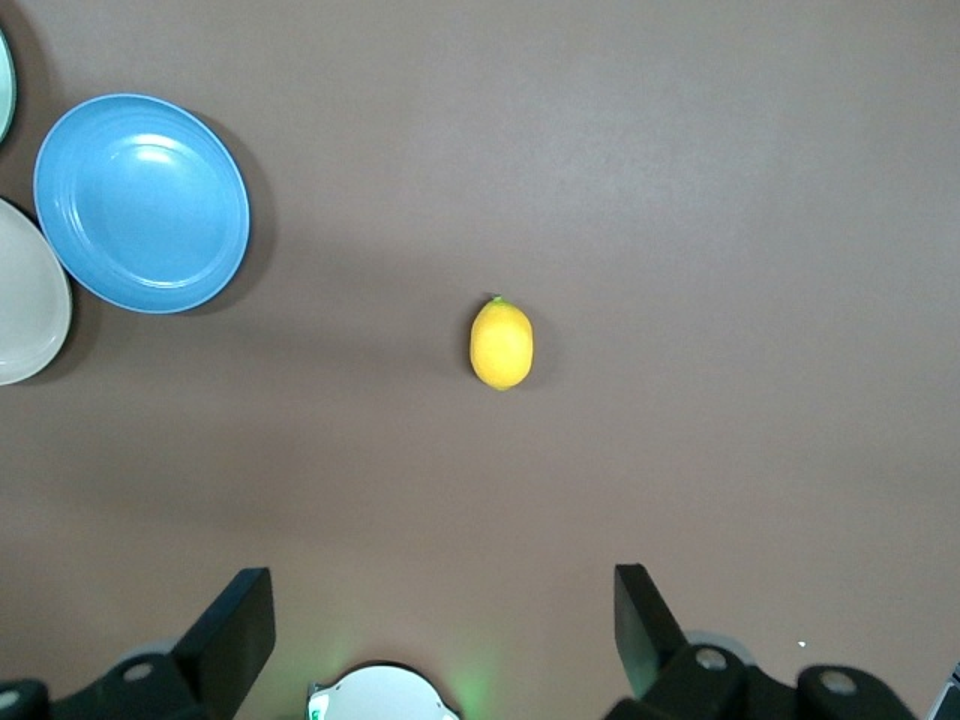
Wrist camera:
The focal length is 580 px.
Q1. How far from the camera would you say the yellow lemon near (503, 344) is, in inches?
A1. 20.8 inches

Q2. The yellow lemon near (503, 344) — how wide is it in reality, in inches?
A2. 2.3 inches

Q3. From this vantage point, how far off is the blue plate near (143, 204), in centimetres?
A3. 55.1 centimetres

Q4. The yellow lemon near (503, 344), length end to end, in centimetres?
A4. 8.3 centimetres

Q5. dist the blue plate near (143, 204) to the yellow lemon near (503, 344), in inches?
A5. 14.6 inches

